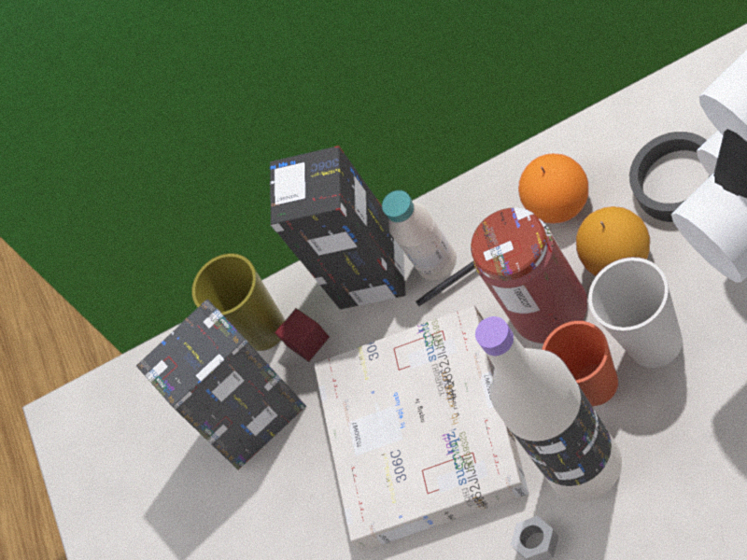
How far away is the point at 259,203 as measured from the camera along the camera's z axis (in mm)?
2794

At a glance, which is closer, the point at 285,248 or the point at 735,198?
the point at 735,198

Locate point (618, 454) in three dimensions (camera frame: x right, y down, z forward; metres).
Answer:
(0.238, 0.169, 2.083)

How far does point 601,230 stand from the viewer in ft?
7.02

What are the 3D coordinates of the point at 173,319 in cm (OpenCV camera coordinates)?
(-27.4, 5.4, 293.1)

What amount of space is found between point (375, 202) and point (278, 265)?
69.7 cm

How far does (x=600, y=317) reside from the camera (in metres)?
2.07

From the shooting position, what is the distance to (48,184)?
2.63 meters

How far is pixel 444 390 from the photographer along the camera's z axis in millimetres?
2163

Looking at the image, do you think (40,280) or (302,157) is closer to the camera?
(302,157)

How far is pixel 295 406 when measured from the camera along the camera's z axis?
7.337 ft

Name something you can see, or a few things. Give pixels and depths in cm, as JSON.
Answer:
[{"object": "jar", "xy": [527, 273], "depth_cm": 206.2}, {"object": "cup", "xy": [633, 303], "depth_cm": 212.1}]

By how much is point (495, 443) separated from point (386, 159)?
0.77 meters

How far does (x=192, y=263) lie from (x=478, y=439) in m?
0.82

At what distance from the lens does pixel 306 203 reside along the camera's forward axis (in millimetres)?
2130

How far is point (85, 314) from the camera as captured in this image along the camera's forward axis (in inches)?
112.41

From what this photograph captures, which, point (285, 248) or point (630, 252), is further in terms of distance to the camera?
point (285, 248)

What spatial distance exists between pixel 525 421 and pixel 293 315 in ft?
1.35
